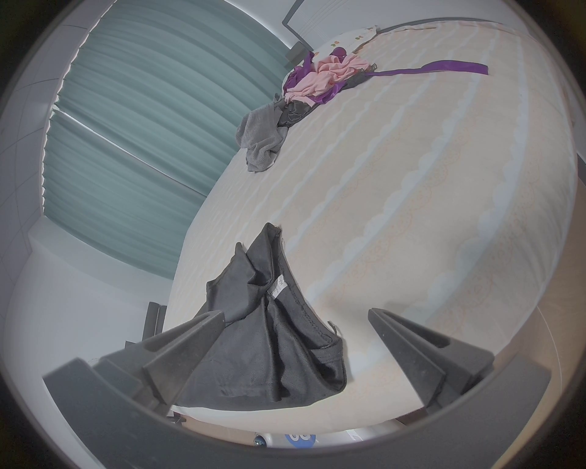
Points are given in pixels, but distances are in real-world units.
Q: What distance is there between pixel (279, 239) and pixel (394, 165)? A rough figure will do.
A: 17 cm
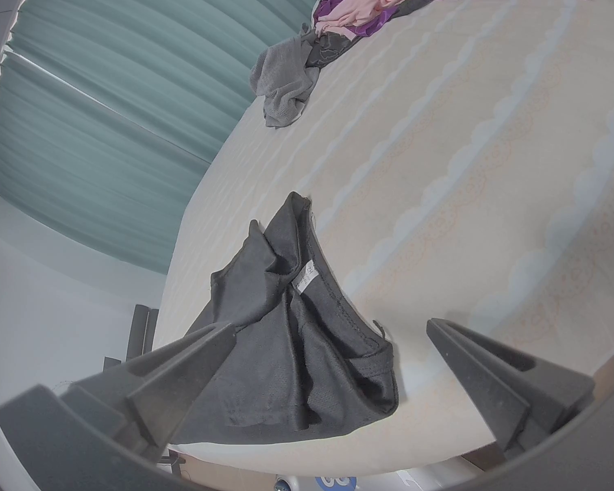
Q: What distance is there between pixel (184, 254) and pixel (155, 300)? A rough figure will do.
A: 195 cm
